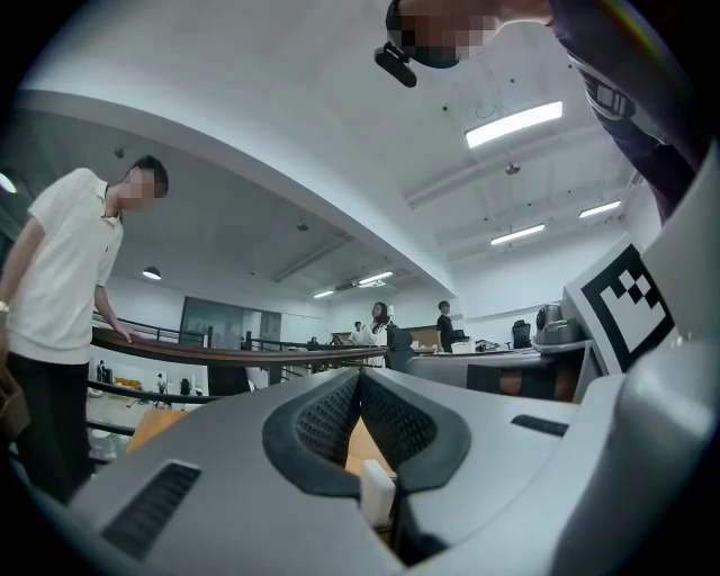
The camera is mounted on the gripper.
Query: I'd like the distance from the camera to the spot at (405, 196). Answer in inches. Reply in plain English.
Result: The z-distance from the camera to the spot at (405, 196) is 112.4 in.
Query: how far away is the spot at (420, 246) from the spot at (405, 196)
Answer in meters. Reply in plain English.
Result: A straight line from the spot at (405, 196) to the spot at (420, 246) would be 0.982 m long.
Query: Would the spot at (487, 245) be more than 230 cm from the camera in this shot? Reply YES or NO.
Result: YES
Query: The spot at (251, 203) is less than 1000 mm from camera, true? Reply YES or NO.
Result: NO
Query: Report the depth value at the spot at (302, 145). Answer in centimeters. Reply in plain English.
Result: The camera is separated from the spot at (302, 145) by 122.9 cm.
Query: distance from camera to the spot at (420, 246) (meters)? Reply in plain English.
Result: The distance from the camera to the spot at (420, 246) is 2.934 m.
